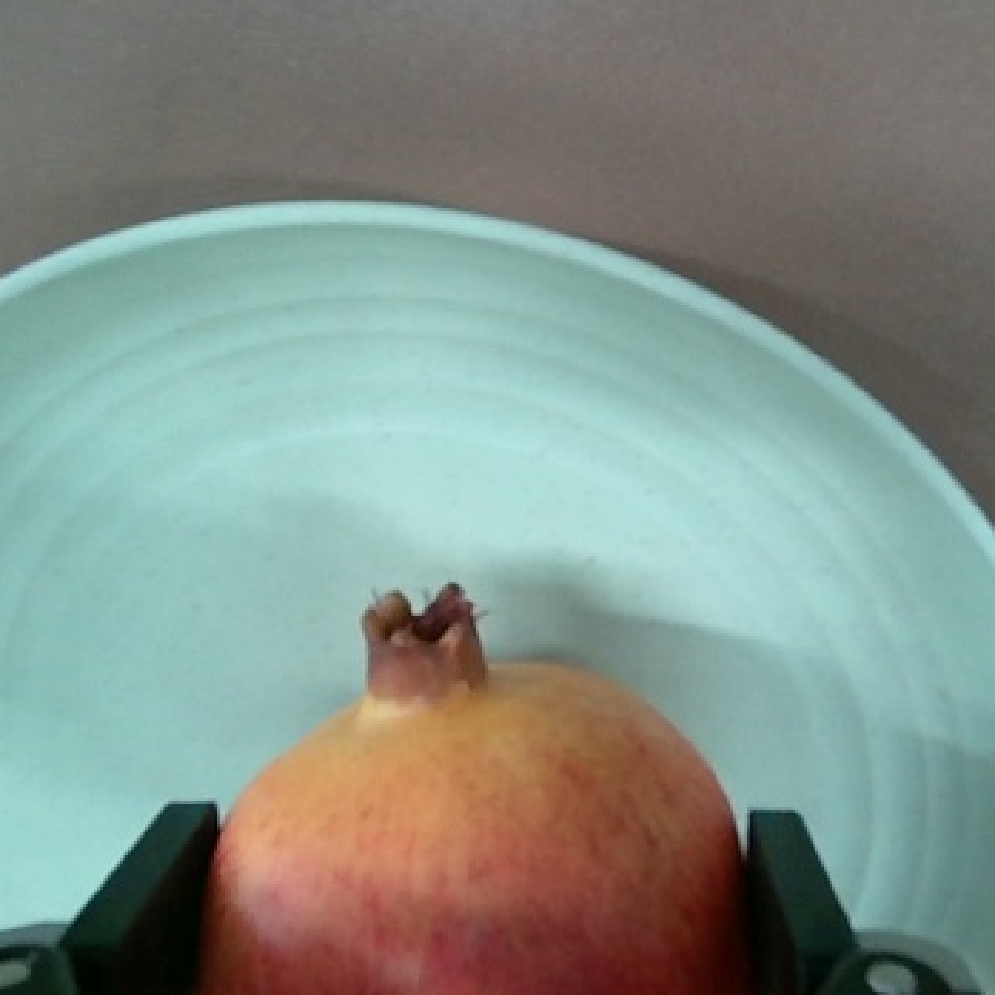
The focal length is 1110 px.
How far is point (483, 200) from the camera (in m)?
0.169
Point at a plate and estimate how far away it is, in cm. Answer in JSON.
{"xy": [58, 574], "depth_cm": 18.6}
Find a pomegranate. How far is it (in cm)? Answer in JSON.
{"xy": [477, 916], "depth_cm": 12.4}
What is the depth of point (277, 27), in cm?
16.4
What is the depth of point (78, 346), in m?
0.164
